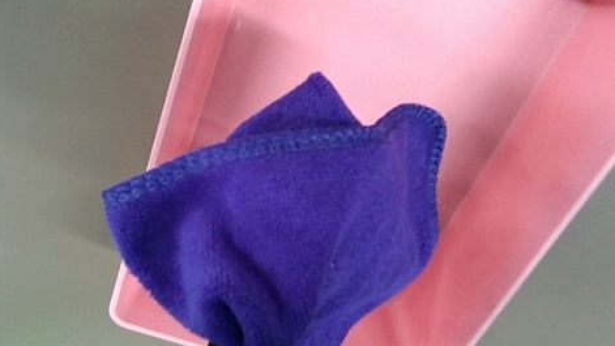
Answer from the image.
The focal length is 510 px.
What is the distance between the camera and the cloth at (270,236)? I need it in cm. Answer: About 13.9 cm.
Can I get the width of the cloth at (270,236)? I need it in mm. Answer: About 75 mm.
